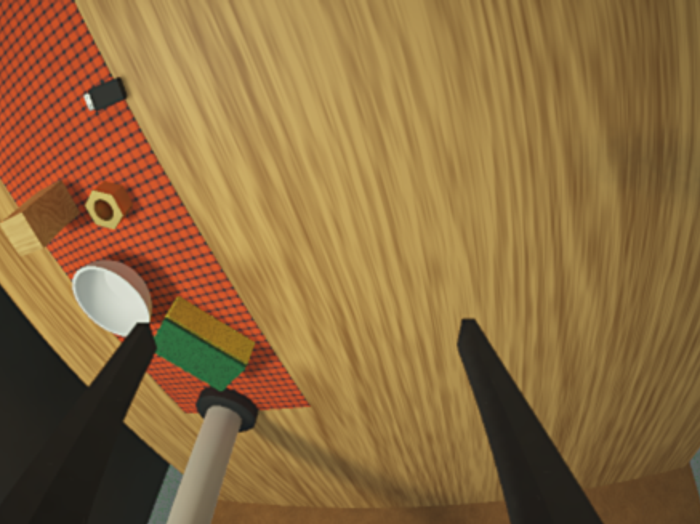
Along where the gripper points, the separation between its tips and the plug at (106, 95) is 22.6 cm.
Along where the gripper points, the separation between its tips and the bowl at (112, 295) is 27.6 cm.
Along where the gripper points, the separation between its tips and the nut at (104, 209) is 25.1 cm.
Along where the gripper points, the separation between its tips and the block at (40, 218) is 21.4 cm.
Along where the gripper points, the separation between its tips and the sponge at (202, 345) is 22.9 cm.
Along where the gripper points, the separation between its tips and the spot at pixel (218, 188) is 23.8 cm.
